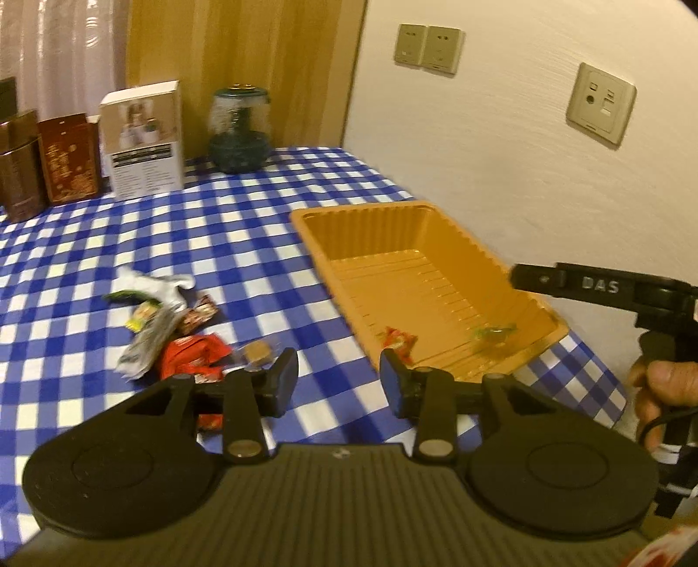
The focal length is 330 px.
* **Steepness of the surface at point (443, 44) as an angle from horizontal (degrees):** 88
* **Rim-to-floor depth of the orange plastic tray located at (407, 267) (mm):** 63
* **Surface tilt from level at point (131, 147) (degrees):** 90
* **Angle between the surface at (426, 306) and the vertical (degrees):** 90
